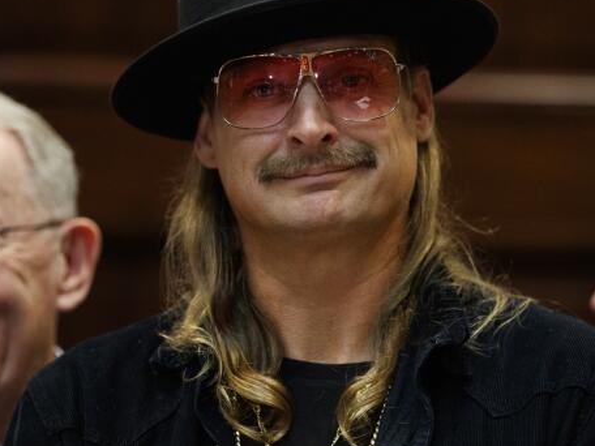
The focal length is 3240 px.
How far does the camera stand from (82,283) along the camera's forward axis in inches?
244

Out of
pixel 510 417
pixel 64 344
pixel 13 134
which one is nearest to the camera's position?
pixel 510 417

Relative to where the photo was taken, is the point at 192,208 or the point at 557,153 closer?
the point at 192,208

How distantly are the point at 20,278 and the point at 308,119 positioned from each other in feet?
4.57

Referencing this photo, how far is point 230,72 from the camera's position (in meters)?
4.67

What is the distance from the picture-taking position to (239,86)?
4.66 metres

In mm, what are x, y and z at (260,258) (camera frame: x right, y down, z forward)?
(-55, 53, 4782)

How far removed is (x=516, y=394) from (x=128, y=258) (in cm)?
344

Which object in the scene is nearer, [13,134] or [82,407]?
[82,407]

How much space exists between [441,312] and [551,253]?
3.30 m

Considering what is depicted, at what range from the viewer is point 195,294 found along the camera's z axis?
4876 mm

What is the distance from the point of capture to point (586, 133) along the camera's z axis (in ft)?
26.2

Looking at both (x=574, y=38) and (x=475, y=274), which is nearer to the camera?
(x=475, y=274)

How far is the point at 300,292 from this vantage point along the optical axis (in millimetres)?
4703

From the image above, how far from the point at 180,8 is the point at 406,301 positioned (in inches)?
22.1

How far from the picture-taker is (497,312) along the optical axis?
4622 millimetres

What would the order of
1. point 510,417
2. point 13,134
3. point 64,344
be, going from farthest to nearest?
point 64,344 > point 13,134 > point 510,417

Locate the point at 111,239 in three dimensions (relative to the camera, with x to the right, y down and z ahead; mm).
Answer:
(-445, 39, 7771)

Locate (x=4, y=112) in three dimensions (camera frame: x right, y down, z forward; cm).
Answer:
(-55, -21, 609)

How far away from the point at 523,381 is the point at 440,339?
0.44 feet

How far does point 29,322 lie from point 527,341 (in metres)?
1.51

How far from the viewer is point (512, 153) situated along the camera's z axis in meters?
7.97

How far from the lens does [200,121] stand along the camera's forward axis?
4972mm
